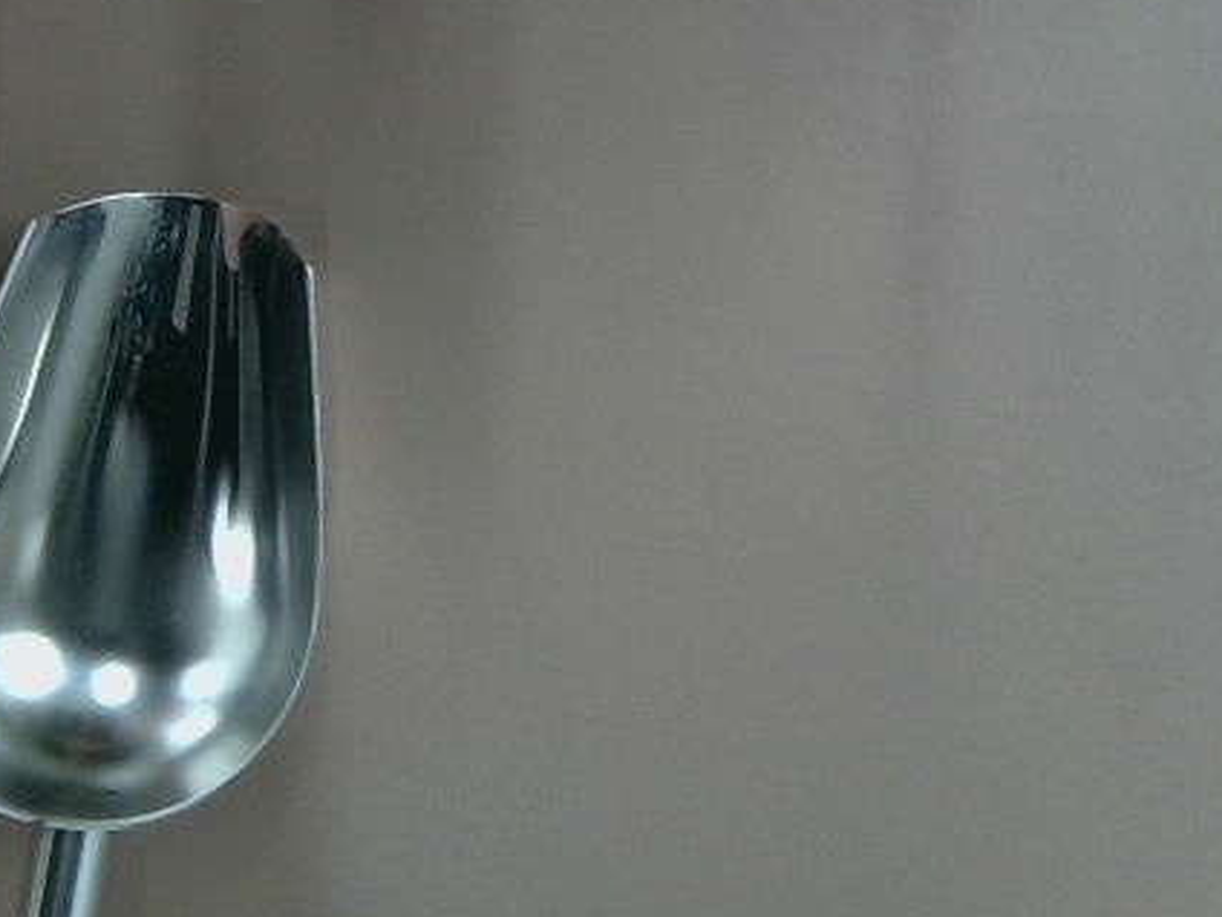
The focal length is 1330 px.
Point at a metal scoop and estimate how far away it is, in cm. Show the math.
Location: (102, 589)
Opposite edges: (102, 200), (102, 866)
Size in the image = 866 - 200 = 666 px
True size ≈ 15.7 cm
Depth = focal length * true size / size in the image = 1330 * 15.7 / 666 = 31.4 cm
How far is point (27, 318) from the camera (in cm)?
32.1
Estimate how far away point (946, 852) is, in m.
0.358
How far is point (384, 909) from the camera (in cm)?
35.2
